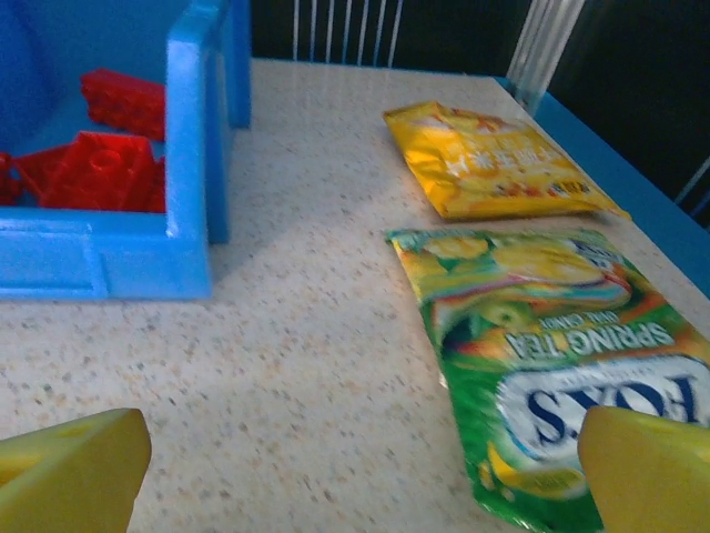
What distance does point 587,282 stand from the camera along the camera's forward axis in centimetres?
20.4

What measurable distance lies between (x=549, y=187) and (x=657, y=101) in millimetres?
183

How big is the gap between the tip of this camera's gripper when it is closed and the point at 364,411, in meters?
0.087

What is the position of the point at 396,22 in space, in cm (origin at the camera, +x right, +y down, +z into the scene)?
(4.5, -27.7, 48.1)

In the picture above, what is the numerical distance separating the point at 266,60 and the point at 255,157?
19.5 cm

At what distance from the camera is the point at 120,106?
0.289 metres

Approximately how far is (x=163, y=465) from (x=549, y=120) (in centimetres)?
47.1

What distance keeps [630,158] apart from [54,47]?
0.476 meters

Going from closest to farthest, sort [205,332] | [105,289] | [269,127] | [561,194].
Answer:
[105,289] < [205,332] < [561,194] < [269,127]

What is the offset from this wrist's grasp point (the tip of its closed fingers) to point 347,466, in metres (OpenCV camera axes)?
(-0.005, 0.038, 0.067)

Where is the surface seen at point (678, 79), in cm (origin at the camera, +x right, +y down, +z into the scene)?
(26.7, -15.9, 35.6)

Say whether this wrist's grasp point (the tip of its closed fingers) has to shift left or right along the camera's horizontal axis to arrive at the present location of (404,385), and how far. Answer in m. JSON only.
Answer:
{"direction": "right", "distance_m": 0.019}

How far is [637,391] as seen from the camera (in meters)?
0.167

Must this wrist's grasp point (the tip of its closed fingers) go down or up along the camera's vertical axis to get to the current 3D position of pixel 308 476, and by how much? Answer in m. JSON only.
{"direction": "down", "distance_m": 0.039}

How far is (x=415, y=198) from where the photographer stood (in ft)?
0.970

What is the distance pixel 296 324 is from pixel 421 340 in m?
0.059

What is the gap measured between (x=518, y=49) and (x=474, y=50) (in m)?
0.053

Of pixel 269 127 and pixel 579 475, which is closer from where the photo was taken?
pixel 579 475

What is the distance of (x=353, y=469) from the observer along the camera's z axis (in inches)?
6.28

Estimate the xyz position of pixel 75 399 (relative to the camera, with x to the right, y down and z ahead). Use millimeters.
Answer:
(-107, 49, 164)

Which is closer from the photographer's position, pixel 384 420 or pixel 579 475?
pixel 579 475

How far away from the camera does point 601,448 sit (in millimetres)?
86

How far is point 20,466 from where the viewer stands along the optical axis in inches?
2.75

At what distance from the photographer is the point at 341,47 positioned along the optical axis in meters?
0.489

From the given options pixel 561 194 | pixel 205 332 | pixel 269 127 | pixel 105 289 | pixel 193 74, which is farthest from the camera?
pixel 269 127

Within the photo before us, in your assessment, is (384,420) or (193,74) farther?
(384,420)

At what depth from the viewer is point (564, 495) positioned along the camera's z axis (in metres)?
0.142
